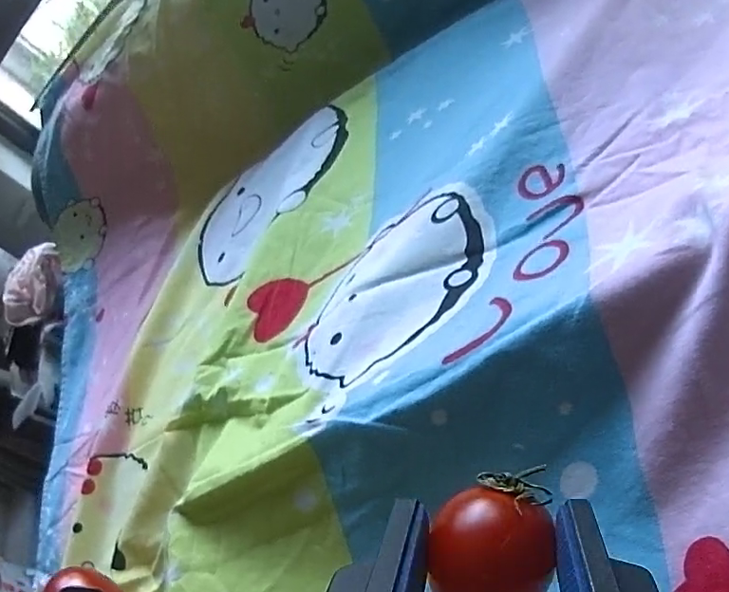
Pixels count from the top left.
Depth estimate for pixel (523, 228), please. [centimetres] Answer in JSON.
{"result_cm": 22.9}
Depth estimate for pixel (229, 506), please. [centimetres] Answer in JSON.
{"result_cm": 24.5}
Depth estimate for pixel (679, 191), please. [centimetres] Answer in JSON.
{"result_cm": 16.5}
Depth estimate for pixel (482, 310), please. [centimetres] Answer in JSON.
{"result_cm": 20.2}
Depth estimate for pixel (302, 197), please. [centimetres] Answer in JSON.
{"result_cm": 37.2}
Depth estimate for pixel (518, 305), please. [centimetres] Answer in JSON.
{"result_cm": 18.7}
